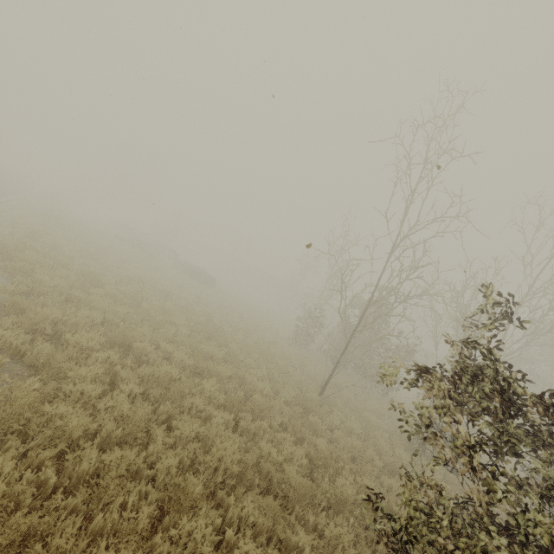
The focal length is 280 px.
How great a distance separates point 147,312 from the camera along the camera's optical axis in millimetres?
11391

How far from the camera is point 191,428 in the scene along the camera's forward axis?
5.24 m

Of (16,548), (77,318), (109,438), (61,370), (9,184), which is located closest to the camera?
(16,548)

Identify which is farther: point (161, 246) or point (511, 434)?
point (161, 246)

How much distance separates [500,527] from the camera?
12.1 ft

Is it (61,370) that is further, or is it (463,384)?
(61,370)

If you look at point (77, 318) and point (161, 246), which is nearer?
point (77, 318)

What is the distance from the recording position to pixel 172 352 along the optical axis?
8.59 m

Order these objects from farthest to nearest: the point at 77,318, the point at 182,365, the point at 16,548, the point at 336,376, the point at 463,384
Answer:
the point at 336,376 > the point at 182,365 > the point at 77,318 > the point at 463,384 > the point at 16,548

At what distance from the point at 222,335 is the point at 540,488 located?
10884 mm

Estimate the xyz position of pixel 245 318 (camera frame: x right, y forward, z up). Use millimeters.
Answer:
(-2411, 21141, -3204)

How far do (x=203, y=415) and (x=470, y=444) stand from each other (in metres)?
5.43

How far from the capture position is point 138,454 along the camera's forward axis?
192 inches

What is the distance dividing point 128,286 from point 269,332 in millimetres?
11325

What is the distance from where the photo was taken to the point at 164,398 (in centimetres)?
672

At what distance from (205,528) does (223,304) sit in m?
17.9

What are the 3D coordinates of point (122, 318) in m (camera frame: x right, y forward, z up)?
(-5.51, 9.88, -1.47)

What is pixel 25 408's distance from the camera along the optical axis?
13.0 ft

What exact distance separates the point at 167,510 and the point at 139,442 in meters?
1.64

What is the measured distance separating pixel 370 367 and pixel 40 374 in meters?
18.0

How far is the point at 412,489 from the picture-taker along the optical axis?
3.72 meters

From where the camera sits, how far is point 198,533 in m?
3.48
